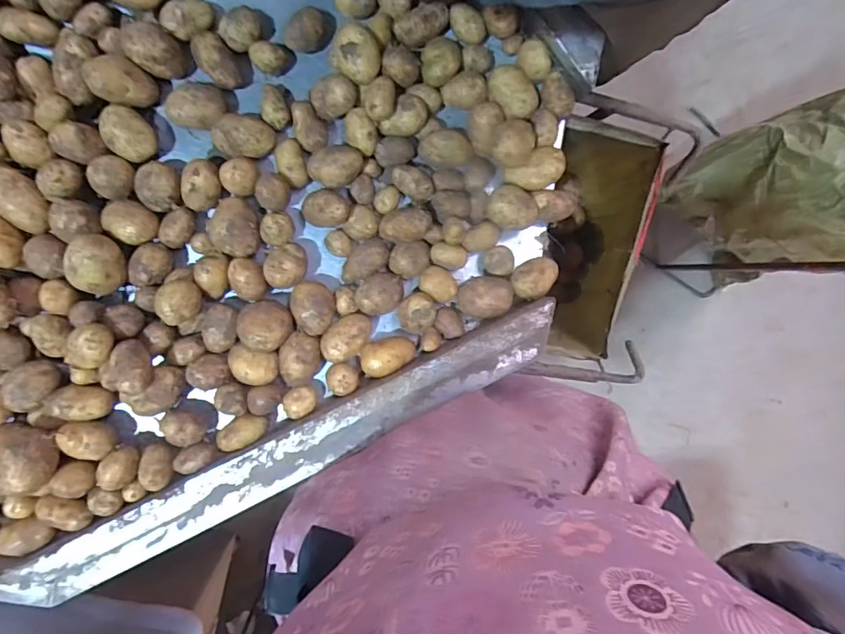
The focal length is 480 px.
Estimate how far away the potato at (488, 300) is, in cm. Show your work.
Endpoints: (455, 297), (514, 297)
True span ≈ 6.2 cm
Span in pixels = 514 − 455 = 59 px
Distance from the camera = focal length × true span / span in pixels = 480 × 6.2 / 59 = 50.4 cm
